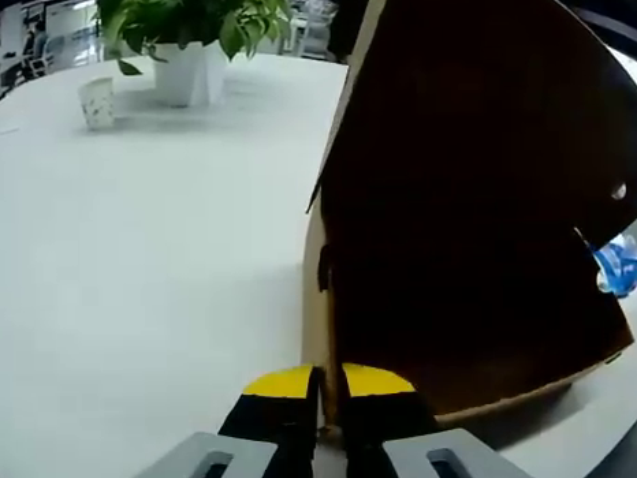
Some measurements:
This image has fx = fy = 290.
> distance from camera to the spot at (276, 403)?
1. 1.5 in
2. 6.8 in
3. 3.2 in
3.
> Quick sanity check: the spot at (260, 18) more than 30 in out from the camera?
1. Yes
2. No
2.
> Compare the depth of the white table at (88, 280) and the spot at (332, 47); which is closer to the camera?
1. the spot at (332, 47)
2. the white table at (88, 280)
2.
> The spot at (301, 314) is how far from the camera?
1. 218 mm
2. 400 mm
1.
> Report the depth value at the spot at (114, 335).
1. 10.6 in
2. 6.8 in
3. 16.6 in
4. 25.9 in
2.
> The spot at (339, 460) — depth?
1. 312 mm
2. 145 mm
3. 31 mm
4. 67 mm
2.
